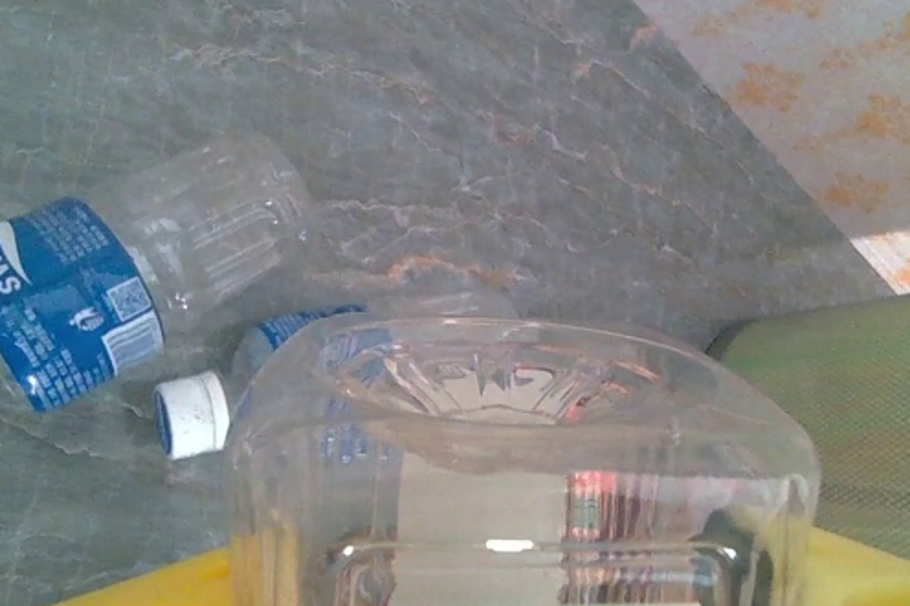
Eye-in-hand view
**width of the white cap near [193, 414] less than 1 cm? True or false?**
false

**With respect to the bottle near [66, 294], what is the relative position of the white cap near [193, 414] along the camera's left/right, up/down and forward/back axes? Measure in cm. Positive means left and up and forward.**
[-2.5, -4.5, 3.7]

